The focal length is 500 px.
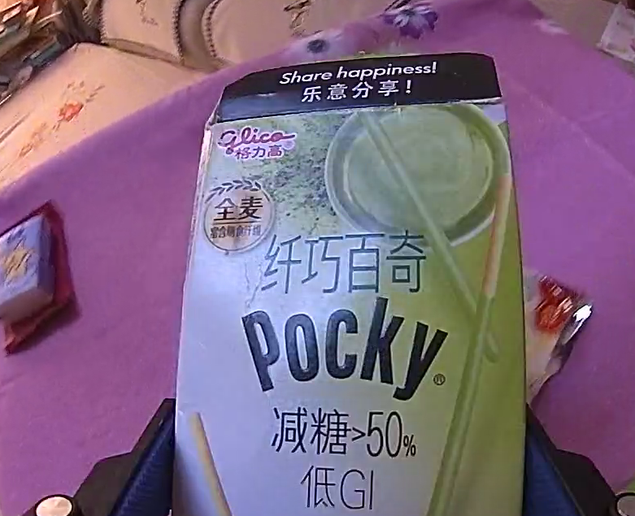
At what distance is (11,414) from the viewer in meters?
0.281

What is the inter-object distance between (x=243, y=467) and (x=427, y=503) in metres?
0.037

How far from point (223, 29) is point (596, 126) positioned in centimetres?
116.9

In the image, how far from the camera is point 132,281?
330mm

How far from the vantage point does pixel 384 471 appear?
3.45 inches

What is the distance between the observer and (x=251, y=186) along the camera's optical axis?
11.7cm

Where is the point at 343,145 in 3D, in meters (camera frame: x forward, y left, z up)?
(0.116, -0.006, 0.027)

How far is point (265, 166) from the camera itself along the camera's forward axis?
0.118 metres

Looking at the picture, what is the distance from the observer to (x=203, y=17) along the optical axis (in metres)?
1.323

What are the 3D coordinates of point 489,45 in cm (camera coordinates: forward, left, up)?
(43.2, -16.3, 20.7)

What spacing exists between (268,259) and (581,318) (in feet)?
0.672

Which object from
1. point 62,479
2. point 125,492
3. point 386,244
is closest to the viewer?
point 125,492

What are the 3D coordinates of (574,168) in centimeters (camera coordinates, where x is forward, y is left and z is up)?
(32.1, -18.2, 6.6)

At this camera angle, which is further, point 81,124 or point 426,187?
point 81,124

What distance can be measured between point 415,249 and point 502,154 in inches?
1.25

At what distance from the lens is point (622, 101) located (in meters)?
0.360

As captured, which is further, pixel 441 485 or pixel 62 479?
pixel 62 479

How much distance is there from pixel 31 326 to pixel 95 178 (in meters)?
0.143

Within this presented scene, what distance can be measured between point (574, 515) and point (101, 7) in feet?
7.013

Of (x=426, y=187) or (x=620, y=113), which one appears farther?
(x=620, y=113)

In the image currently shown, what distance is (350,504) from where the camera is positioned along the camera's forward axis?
8.6 cm

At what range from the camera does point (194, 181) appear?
0.380 metres

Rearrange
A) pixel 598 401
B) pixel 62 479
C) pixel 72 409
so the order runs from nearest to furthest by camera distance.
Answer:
pixel 598 401 → pixel 62 479 → pixel 72 409
